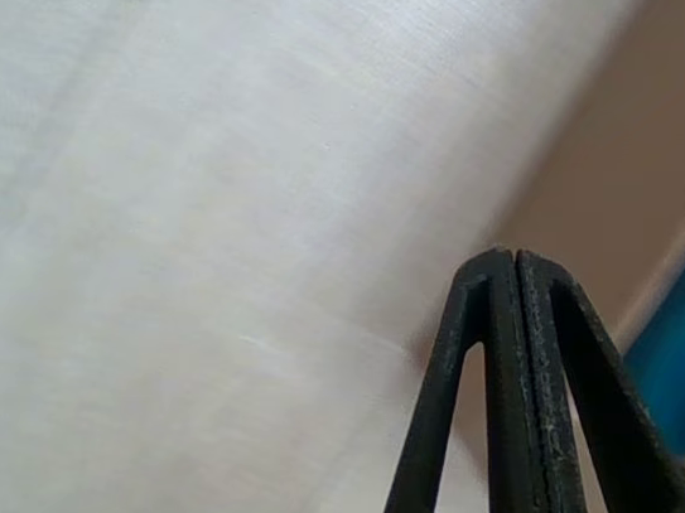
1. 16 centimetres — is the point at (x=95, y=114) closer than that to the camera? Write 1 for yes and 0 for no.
0
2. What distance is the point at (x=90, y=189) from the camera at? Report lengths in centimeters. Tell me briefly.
I'd say 33.2 centimetres.
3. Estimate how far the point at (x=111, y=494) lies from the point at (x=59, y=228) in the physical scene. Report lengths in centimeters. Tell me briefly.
Around 12.9 centimetres, point to point.
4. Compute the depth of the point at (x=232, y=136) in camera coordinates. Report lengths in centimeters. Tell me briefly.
The camera is 33.7 centimetres from the point at (x=232, y=136).
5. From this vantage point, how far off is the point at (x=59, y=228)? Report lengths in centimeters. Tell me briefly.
33.5 centimetres or so.
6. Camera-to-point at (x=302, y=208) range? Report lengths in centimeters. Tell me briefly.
The camera is 35.5 centimetres from the point at (x=302, y=208).
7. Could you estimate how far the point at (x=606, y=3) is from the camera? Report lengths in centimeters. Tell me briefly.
It's about 35.3 centimetres away.
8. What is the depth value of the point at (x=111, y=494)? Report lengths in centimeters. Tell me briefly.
Estimated at 38.4 centimetres.
